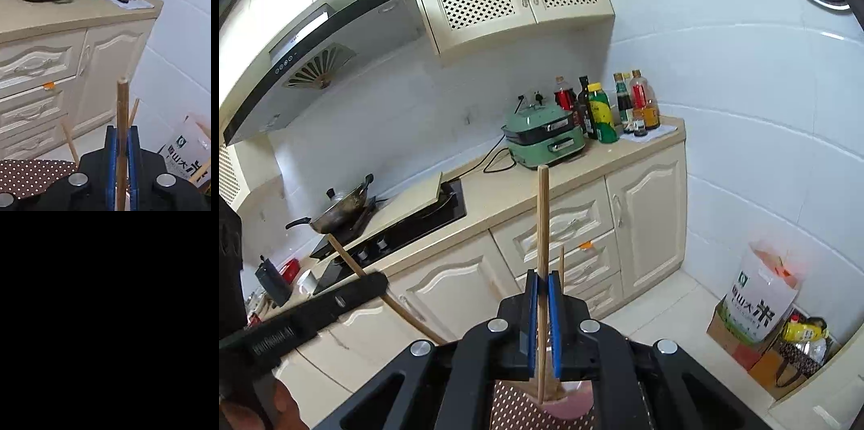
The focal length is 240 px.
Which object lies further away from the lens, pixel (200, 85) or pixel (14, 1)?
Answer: pixel (200, 85)
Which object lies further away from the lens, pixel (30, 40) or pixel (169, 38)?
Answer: pixel (169, 38)
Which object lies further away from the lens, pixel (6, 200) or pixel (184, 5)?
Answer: pixel (184, 5)
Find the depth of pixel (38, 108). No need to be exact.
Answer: 91 centimeters
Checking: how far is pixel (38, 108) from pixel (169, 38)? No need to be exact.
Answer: 65 centimeters
